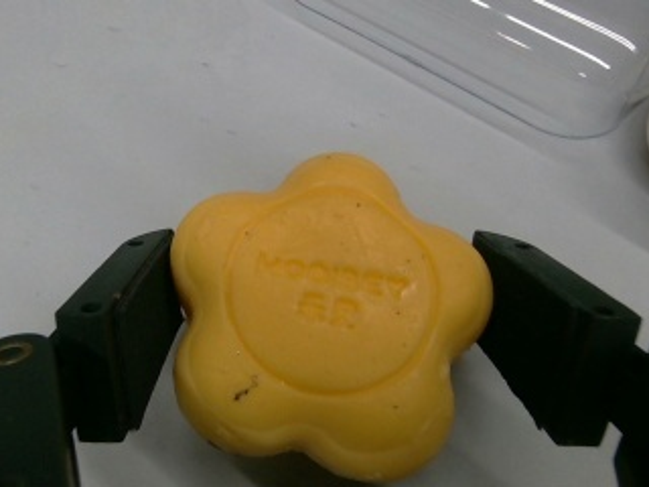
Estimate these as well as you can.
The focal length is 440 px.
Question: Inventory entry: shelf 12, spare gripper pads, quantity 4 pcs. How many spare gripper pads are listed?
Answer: The entry lists 4 pcs of spare gripper pads.

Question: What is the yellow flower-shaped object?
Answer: It looks like a bar of soap.

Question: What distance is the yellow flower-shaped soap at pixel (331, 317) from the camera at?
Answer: Approximately 6.6 cm.

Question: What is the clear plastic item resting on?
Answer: A whitish flat surface.

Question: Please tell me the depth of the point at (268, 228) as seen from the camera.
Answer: 7.1 cm or so.

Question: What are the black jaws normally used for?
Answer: They are used for gripping and holding objects.

